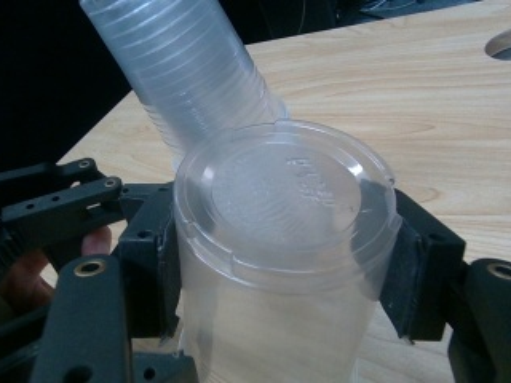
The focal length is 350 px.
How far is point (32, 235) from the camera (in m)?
0.143
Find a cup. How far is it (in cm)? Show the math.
Location: (288, 219)
Opposite edges: (178, 249), (389, 252)
Span in pixels = sqrt((389 - 178)**2 + (252 - 249)**2) = 211 px
Real span ~ 4.9 cm
Distance from the camera = focal length * real span / span in pixels = 350 * 4.9 / 211 = 8.1 cm
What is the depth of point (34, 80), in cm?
87.8
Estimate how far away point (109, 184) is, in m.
0.154
